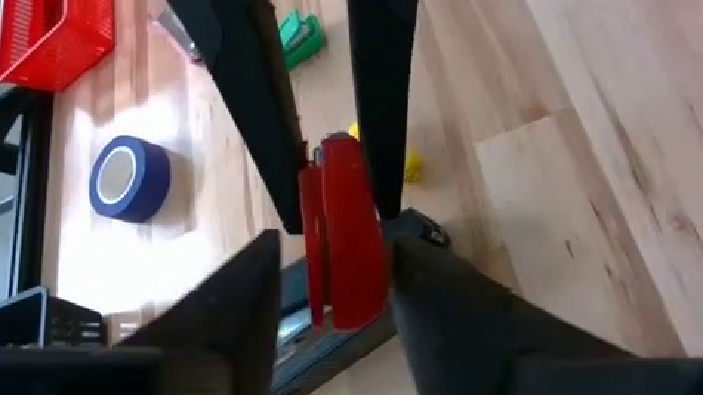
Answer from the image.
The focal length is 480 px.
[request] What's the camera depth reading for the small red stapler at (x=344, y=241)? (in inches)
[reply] It's roughly 3.5 inches from the lens.
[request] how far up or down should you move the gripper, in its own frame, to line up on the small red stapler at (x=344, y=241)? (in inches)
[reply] Jog 0.5 inches up.
